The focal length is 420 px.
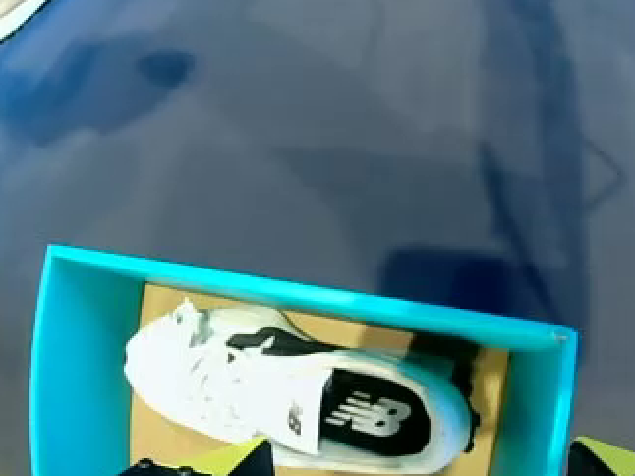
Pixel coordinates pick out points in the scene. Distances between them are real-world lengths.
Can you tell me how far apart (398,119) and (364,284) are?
0.163 m

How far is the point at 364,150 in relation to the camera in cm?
38.8

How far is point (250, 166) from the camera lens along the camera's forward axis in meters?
0.414

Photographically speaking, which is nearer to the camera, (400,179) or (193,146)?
(400,179)

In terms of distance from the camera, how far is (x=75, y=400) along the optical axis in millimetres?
308

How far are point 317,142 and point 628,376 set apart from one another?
366 millimetres

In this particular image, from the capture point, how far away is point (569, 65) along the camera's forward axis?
0.362 meters

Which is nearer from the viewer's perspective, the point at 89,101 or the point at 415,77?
the point at 415,77

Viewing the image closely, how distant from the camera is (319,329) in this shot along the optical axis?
1.159ft

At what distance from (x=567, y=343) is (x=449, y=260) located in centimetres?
16.6

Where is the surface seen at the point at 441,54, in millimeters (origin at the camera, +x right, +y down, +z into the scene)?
(120, -199, 399)

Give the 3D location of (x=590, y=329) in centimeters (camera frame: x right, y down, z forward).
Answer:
(23.2, 7.6, 29.5)

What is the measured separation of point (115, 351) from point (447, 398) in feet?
1.035

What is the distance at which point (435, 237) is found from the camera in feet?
1.148

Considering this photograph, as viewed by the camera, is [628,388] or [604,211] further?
[604,211]

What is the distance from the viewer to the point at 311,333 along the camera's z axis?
354 mm

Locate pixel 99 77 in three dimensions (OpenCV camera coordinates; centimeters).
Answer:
(-34.0, -24.1, 53.1)

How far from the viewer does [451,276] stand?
1.108 feet

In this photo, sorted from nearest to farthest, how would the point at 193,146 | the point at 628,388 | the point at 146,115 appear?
the point at 628,388
the point at 193,146
the point at 146,115

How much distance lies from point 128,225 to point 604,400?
20.17 inches

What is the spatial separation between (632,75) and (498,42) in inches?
6.29

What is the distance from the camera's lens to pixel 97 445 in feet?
1.077

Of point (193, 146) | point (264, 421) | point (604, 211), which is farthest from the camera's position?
point (193, 146)
